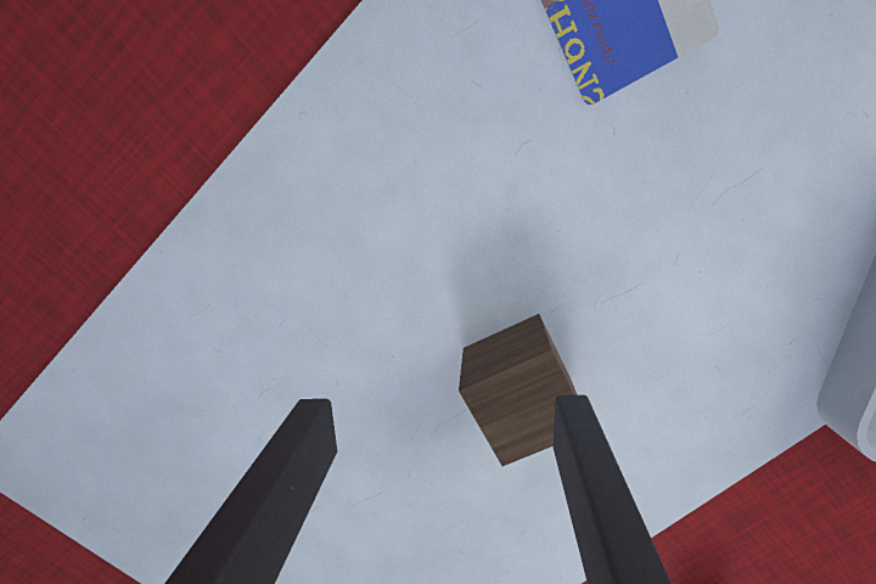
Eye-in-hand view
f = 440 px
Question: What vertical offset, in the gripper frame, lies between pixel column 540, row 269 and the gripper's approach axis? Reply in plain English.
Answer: Nudge it 24 millimeters up.

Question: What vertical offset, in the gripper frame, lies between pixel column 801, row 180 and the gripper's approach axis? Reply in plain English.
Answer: Nudge it 62 millimeters up.

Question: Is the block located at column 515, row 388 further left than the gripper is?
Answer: nope

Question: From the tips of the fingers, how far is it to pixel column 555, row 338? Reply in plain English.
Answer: 91 millimeters.

